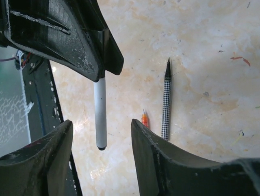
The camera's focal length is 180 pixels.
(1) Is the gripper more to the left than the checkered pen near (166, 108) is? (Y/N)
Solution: Y
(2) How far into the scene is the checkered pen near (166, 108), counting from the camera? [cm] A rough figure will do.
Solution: 25 cm
